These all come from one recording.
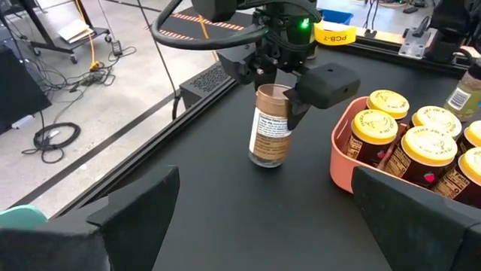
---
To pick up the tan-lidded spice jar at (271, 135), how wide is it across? ~4.9 centimetres
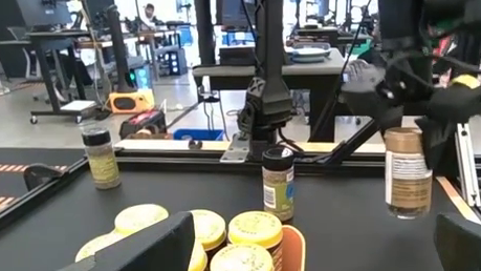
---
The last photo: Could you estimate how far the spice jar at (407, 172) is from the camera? ~43.1 centimetres
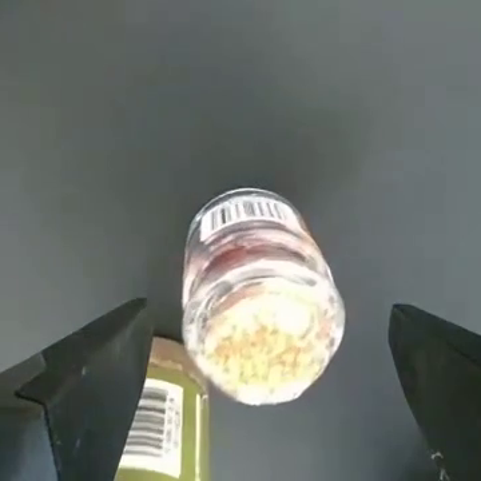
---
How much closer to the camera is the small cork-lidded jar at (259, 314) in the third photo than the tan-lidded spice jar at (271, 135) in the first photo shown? 23.7 centimetres
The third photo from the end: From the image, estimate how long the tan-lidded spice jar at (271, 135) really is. ~12.5 centimetres
